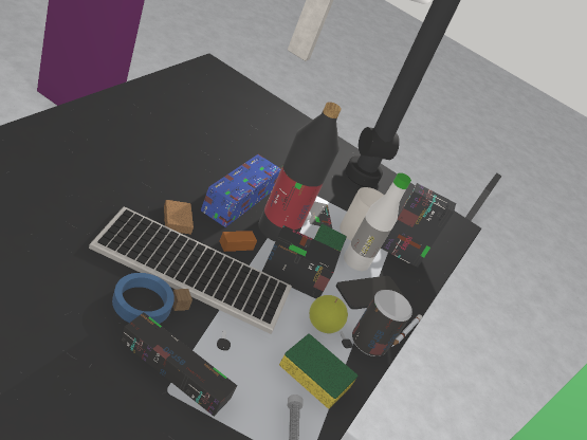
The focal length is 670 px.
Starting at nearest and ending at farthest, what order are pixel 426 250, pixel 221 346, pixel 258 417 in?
pixel 258 417
pixel 221 346
pixel 426 250

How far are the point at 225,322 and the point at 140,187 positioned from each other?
36.7 centimetres

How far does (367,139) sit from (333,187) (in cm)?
14.2

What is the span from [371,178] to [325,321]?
55.4 cm

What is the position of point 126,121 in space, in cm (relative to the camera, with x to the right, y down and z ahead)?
(-38.0, -22.5, 151.9)

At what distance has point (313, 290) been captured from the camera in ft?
4.20

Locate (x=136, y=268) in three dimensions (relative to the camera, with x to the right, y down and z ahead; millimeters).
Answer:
(-277, 85, 1177)

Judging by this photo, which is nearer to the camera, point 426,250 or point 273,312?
point 273,312

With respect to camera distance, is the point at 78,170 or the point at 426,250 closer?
the point at 78,170

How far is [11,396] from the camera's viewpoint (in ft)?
3.03

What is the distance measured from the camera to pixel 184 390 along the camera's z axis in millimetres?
1023

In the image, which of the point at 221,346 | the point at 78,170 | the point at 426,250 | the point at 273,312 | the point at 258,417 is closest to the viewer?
the point at 258,417

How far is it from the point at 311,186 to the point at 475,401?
1481 millimetres

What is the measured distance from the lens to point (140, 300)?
1.13 m

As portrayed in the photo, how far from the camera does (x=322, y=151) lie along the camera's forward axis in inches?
49.04

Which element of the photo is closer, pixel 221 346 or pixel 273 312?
pixel 221 346

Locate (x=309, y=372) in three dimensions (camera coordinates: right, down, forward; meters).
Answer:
(0.026, 0.253, 1.099)

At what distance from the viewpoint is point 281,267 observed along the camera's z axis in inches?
50.00

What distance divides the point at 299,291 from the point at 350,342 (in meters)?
0.14

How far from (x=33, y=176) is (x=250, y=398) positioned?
0.60 metres

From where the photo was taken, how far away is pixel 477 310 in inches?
111.74

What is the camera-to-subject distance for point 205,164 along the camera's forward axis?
150.1 cm

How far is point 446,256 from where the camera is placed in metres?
1.56
